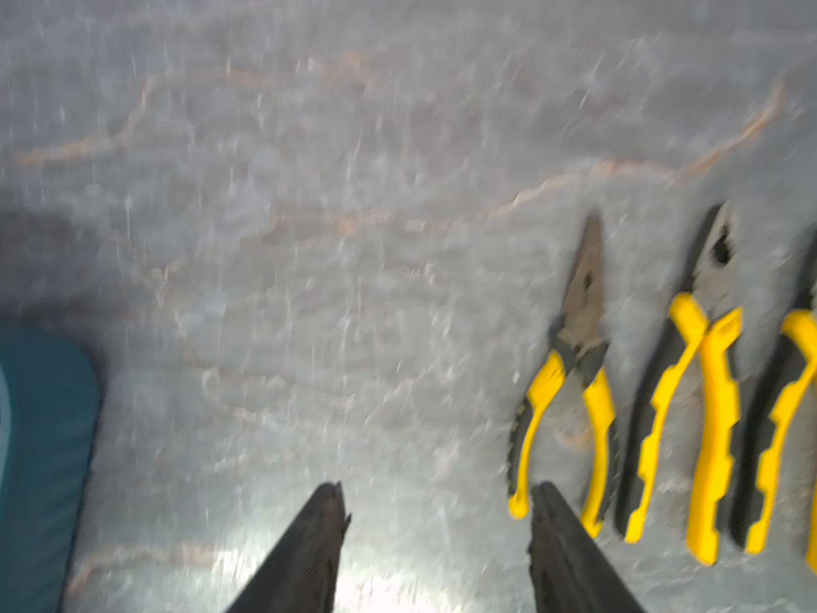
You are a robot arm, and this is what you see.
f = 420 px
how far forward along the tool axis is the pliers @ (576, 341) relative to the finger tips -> 5.2 inches
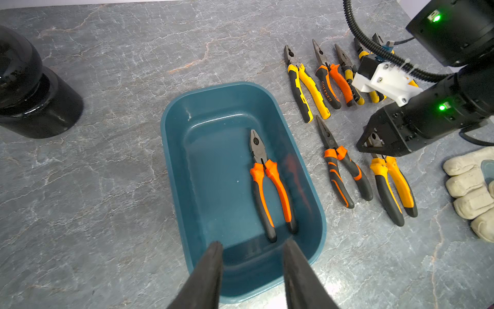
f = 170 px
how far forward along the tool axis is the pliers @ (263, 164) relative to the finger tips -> 7.1 inches
